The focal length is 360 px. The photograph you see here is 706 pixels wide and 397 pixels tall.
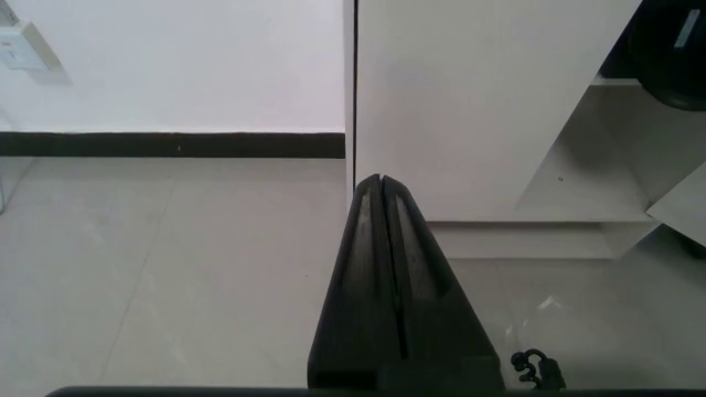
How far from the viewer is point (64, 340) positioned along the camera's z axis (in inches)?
23.01

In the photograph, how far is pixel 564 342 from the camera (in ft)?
1.933

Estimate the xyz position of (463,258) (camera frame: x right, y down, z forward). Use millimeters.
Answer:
(218, 106, 674)

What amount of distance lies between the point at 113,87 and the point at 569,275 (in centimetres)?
94.4

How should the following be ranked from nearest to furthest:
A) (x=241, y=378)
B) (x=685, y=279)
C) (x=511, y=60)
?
(x=511, y=60) < (x=241, y=378) < (x=685, y=279)

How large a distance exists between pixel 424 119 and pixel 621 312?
54.0 cm

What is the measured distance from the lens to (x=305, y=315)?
611mm

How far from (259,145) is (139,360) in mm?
456

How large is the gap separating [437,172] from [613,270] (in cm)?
46.6

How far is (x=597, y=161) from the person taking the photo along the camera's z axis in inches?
24.27

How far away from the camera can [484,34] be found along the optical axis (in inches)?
12.97

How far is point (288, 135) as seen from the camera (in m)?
0.758

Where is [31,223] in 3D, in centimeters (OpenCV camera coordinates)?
(-64.3, 4.2, 71.1)

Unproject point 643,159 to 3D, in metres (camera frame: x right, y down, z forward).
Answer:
(0.484, -0.071, 0.571)

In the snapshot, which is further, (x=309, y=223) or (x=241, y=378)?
(x=309, y=223)

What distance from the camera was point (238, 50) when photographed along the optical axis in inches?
24.53

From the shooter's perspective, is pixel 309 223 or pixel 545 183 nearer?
pixel 545 183

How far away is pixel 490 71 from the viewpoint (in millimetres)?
358

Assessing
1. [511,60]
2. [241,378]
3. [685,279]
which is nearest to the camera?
[511,60]

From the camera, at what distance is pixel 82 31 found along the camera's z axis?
0.598 meters

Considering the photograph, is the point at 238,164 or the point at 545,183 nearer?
the point at 545,183

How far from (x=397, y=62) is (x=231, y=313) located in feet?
1.613

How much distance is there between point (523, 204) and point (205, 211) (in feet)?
1.964
